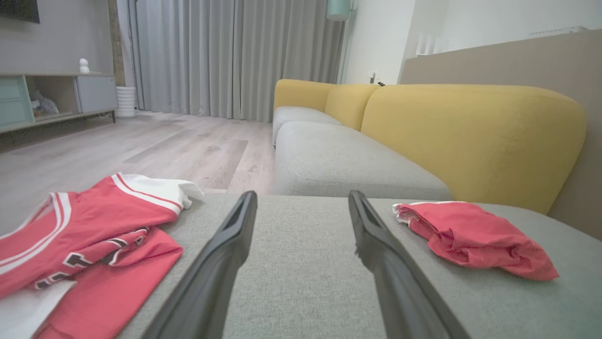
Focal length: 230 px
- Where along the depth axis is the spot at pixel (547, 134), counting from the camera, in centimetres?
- I'd estimate 61.9cm.
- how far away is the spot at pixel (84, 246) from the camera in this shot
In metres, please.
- About 0.225m.
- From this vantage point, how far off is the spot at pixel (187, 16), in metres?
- Estimated at 3.052m.
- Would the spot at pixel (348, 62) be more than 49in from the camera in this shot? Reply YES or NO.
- YES
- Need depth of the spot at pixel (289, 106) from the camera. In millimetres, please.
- It's 2715mm away.
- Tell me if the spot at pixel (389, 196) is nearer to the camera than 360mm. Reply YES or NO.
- NO
